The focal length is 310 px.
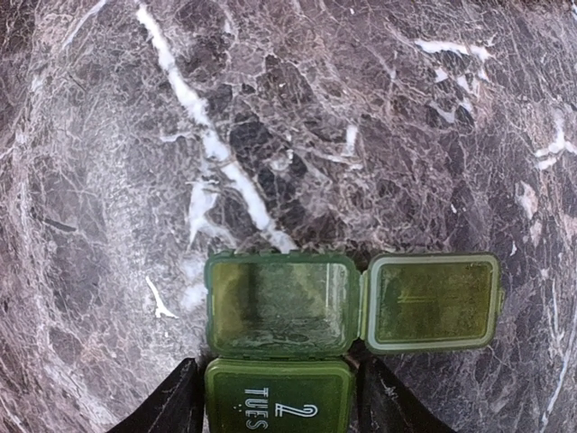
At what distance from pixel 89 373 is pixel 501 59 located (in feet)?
0.728

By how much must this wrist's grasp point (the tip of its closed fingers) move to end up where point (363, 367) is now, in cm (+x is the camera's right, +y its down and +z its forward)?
(2.8, -0.1, 0.0)

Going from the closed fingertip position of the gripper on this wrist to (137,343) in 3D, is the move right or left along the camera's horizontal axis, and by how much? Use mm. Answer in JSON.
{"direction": "left", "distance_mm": 52}

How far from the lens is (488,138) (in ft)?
0.333

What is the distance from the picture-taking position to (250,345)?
0.079 meters

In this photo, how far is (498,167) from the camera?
101 mm

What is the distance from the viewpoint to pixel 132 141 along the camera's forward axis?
9.9cm

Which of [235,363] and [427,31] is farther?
[427,31]

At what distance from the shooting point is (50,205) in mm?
98

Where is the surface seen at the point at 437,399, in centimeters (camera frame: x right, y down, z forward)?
(6.4, 7.3, 9.9)

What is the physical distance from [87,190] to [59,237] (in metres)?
0.022

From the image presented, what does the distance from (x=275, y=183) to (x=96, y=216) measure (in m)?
0.066

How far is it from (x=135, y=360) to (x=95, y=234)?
0.159 feet

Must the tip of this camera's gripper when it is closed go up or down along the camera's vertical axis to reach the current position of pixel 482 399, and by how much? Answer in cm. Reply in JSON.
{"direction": "down", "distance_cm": 2.8}

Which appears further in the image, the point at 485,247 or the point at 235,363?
the point at 485,247

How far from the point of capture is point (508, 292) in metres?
0.100

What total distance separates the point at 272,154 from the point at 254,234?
0.027m

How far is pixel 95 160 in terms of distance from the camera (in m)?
0.099

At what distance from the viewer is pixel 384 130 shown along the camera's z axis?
0.101 m

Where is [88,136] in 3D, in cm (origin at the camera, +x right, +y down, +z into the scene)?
(-7.3, -3.1, 9.9)

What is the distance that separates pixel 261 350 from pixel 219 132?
7.0 cm

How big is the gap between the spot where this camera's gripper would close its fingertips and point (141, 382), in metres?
0.054

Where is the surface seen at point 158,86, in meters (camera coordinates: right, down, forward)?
(-0.044, -0.048, 0.100)

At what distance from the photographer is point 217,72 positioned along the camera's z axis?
0.101 m

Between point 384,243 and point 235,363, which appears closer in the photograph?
point 235,363
